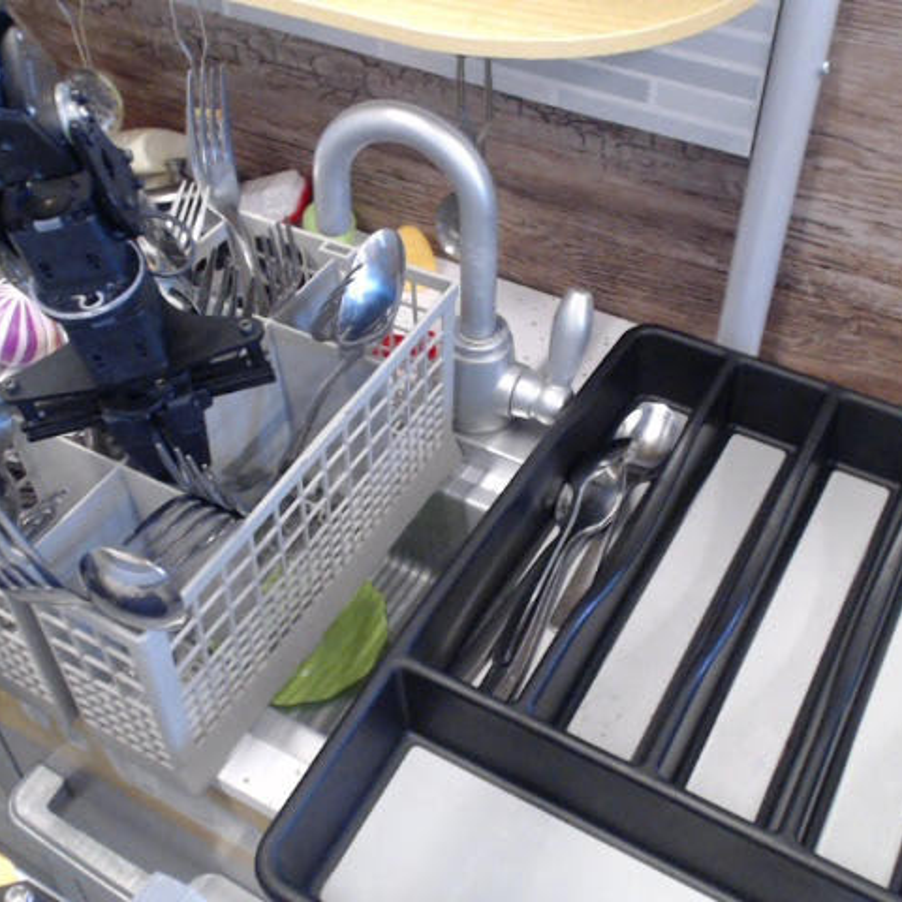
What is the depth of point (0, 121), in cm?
30.7
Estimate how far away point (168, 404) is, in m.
0.450
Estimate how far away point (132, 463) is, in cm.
46.9
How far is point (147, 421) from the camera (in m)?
0.476
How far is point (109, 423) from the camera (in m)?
0.446
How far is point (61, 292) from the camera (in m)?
0.395
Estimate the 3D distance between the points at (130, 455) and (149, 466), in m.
0.012
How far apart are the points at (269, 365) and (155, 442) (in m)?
0.065
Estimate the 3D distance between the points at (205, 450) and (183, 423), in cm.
2.1
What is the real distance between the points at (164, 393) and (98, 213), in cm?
9.3
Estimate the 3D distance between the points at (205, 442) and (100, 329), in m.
0.075
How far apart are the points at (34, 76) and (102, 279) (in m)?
0.085
